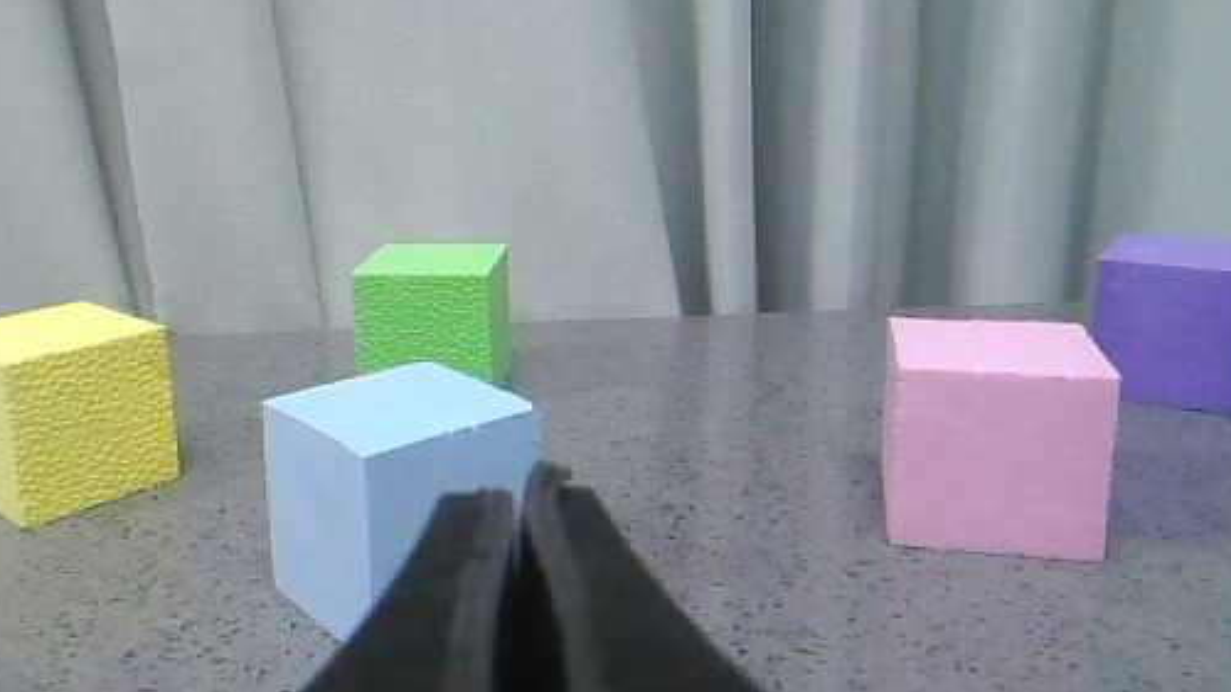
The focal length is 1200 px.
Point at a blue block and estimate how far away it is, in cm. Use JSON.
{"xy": [368, 451], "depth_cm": 31.5}
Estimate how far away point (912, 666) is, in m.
0.32
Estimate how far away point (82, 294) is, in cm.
64.9
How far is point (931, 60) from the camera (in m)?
0.66
